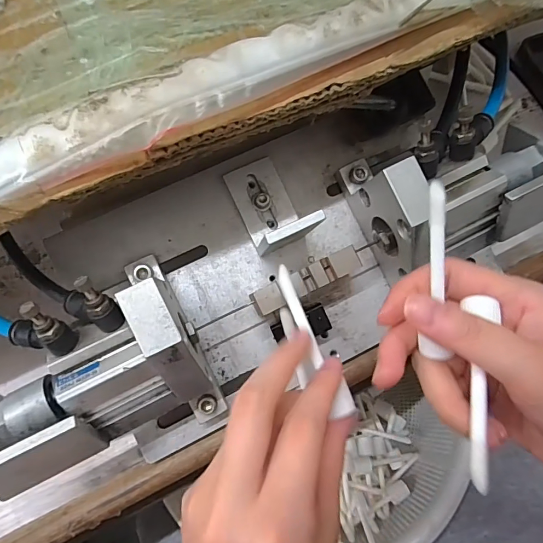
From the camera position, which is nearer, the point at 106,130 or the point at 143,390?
the point at 106,130

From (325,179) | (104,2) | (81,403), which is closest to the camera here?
(81,403)

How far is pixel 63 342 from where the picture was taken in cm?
21.0

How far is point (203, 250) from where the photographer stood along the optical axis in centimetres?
28.0

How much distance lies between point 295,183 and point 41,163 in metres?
0.161

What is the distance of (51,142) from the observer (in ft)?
0.606

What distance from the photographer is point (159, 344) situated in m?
0.206

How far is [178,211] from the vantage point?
0.918ft

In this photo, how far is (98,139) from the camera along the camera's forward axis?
0.184 metres

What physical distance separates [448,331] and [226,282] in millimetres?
149

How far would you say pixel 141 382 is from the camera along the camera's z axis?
8.63 inches

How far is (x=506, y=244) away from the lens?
33.0 cm

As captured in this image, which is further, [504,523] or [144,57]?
[504,523]

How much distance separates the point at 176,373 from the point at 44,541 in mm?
152

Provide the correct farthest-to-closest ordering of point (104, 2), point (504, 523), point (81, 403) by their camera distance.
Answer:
point (504, 523), point (104, 2), point (81, 403)

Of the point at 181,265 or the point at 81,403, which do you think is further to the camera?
the point at 181,265

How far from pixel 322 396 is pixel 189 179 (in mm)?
173

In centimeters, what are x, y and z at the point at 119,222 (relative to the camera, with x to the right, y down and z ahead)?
(-10.0, -3.2, 27.3)

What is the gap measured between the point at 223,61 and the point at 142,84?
0.039 metres

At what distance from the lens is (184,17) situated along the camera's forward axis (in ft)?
0.738

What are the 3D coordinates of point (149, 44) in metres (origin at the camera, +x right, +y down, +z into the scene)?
(-0.064, -0.119, 0.217)

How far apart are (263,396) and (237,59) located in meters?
0.153

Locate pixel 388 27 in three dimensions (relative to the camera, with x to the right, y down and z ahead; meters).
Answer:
(0.057, -0.118, 0.201)
